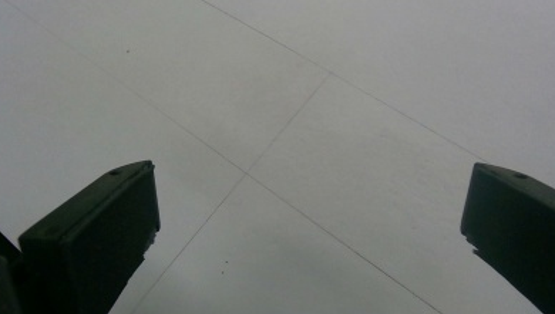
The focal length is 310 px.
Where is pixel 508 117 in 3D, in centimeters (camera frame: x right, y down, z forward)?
(15.3, -2.6, 20.2)

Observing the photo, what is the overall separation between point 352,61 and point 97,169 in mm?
182

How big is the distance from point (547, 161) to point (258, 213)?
18.1cm

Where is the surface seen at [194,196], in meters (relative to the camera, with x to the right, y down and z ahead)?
(-0.049, 0.023, 0.182)

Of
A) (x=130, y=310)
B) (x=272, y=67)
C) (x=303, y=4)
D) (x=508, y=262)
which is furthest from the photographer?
(x=303, y=4)

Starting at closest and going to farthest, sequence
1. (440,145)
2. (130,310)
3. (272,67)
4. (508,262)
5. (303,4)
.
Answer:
(508,262)
(130,310)
(440,145)
(272,67)
(303,4)

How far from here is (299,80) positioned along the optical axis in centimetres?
21.3

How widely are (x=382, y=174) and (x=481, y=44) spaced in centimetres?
13.3

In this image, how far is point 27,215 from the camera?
0.18 m

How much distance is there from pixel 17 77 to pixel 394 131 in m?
0.26

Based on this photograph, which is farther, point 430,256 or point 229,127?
point 229,127

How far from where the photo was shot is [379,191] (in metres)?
0.18

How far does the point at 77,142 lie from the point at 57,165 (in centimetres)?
1.8

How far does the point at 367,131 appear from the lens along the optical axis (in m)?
0.20

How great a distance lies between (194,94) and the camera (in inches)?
8.21

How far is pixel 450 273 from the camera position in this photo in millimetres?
165

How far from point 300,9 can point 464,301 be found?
0.22m

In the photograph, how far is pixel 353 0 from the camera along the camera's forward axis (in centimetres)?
24.2

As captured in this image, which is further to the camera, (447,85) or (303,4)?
(303,4)

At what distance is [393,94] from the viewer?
8.20 inches

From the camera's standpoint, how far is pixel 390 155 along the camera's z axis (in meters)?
0.19

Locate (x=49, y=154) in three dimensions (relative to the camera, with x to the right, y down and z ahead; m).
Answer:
(-0.142, -0.002, 0.192)
